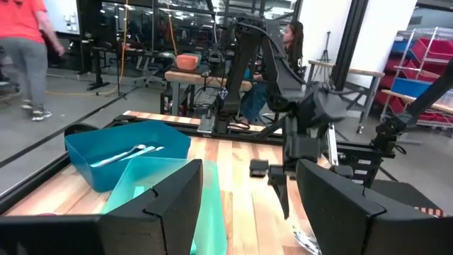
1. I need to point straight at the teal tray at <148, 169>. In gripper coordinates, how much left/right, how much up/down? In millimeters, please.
Left by 186 mm and down by 196 mm
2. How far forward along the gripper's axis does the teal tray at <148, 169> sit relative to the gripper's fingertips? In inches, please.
13.5 in
